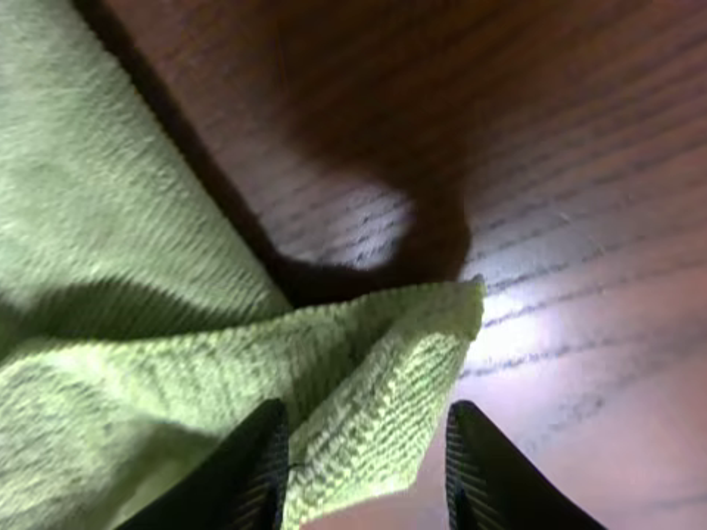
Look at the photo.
**Along the approach axis, how far is the cloth @ (102, 331) ahead of the jaws? Use a full sentence.**
The forward distance from the fingertips along the approach axis to the cloth @ (102, 331) is 0.03 metres.

**The gripper needs to line up with the cloth @ (102, 331); what side-to-side move does that take? Use a full sentence.**
In the left-right direction, the cloth @ (102, 331) is displaced from the claw by 0.06 metres left.

